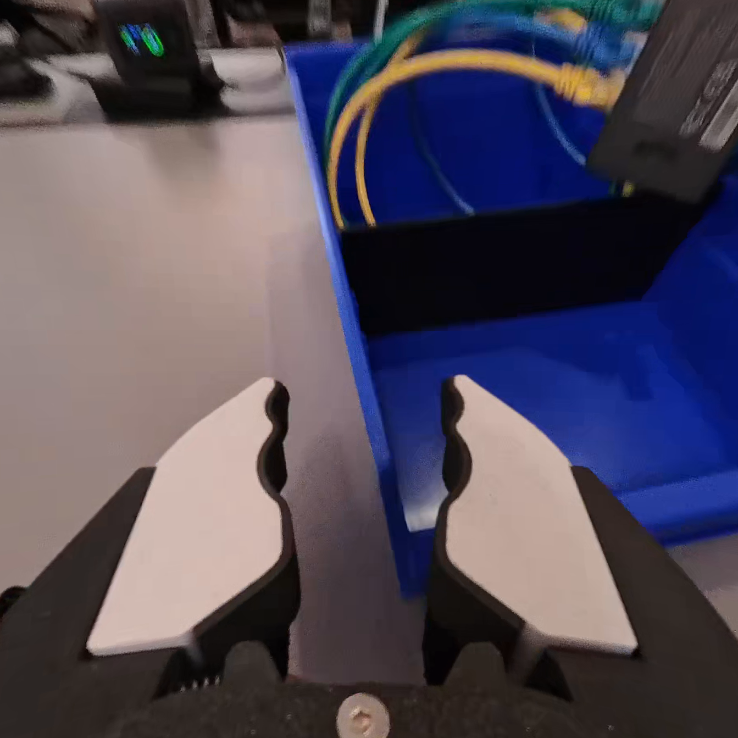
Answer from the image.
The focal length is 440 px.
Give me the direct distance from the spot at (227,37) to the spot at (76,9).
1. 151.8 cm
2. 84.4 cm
1.
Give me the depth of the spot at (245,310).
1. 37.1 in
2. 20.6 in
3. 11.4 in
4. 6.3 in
3.
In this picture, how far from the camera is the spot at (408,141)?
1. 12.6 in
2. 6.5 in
1.
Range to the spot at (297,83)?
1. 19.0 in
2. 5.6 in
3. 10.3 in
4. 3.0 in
3.
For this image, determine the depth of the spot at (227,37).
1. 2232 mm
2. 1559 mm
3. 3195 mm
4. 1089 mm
1.
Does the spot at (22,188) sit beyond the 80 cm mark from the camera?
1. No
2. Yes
1.
